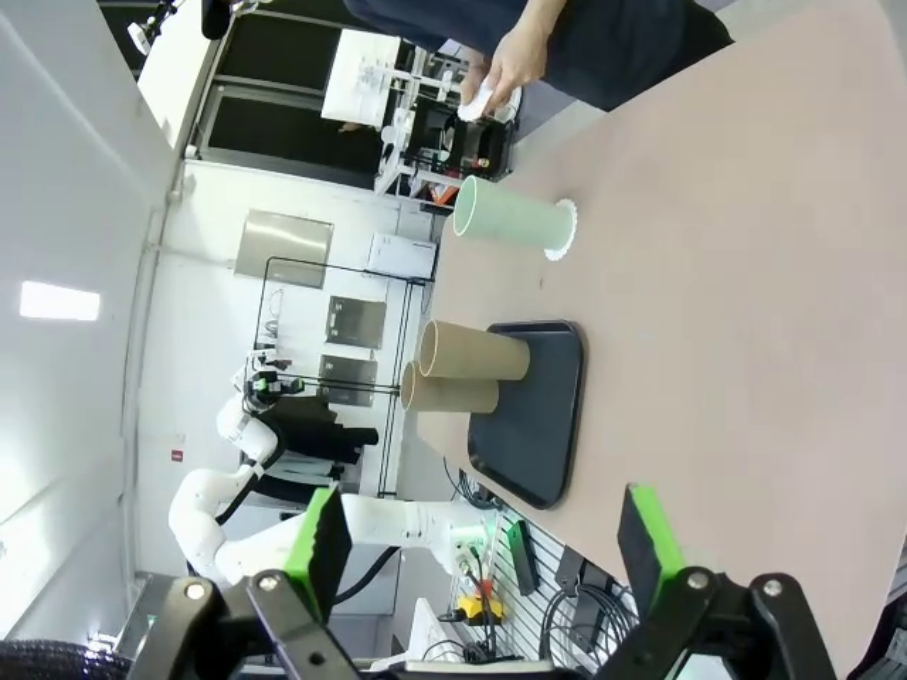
**Camera distance of the black tray at (520, 445) (centimeters)?**
78.0

**Could you tell me the width of the tan cup at (461, 353) (centimeters)?**
7.2

**how long the tan cup at (461, 353) is (centimeters)?**
16.9

**If you stretched a string from the black tray at (520, 445) straight to the tan cup at (461, 353), how long would it be (centimeters)?**
17.6

